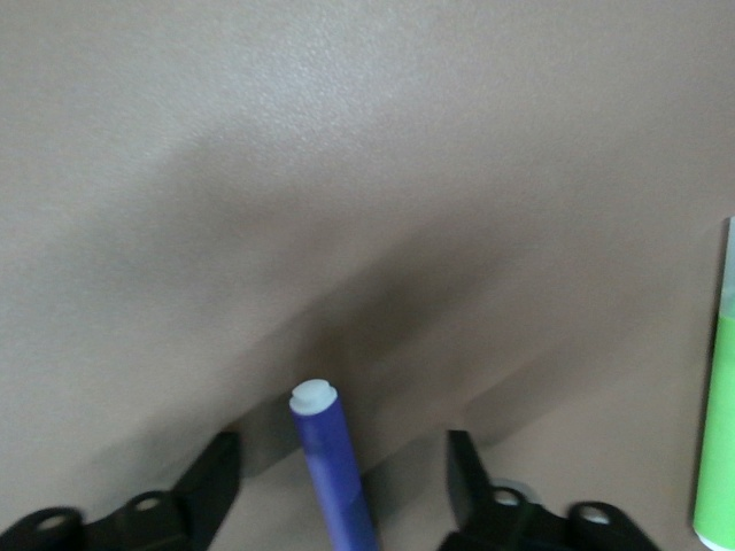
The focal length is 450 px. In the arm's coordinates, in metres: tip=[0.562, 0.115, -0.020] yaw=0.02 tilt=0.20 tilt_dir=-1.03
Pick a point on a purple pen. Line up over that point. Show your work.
Purple pen: at (334, 471)
Spot straight below the gripper: (343, 448)
Gap right in the picture ≈ -0.003 m
Gap up in the picture ≈ 0.008 m, after correcting for the viewing angle (in raw pixels, the point is below the landing spot)
Picture right, in the arm's axes = (cos(yaw), sin(yaw)) = (cos(0.02), sin(0.02)) = (1.000, 0.020)
Picture up, in the arm's axes = (-sin(yaw), cos(yaw)) = (-0.020, 1.000)
Move = gap right × picture right + gap up × picture up = -0.003 × (1.000, 0.020) + 0.008 × (-0.020, 1.000) = (-0.003, 0.008) m
New position = tip + move = (0.562, 0.115) + (-0.003, 0.008) = (0.559, 0.123) m
Length of the move = √((-0.003)² + 0.008²) = 0.009 m
Lined up before moving (within 0.02 m)? 0.009 < 0.02, so yes
